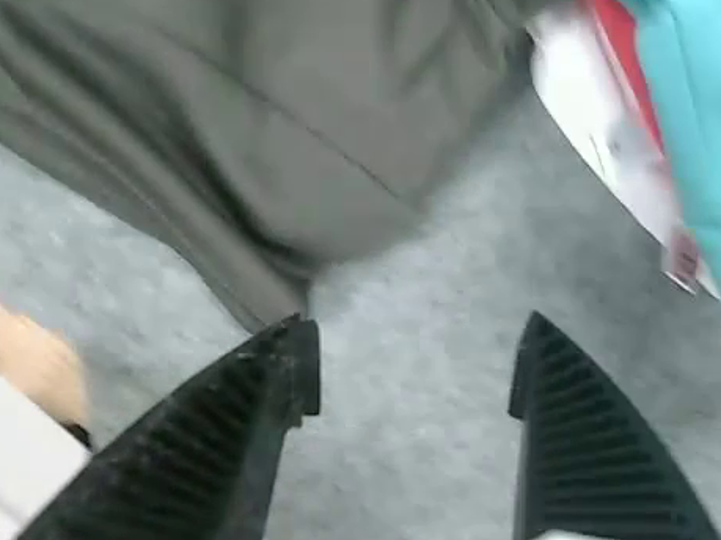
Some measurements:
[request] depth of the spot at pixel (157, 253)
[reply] about 22.3 centimeters
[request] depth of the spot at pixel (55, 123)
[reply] about 20.4 centimeters
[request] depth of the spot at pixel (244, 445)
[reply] about 10.3 centimeters
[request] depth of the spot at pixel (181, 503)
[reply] about 9.1 centimeters
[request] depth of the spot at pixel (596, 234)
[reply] about 24.6 centimeters
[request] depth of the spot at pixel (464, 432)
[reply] about 26.6 centimeters
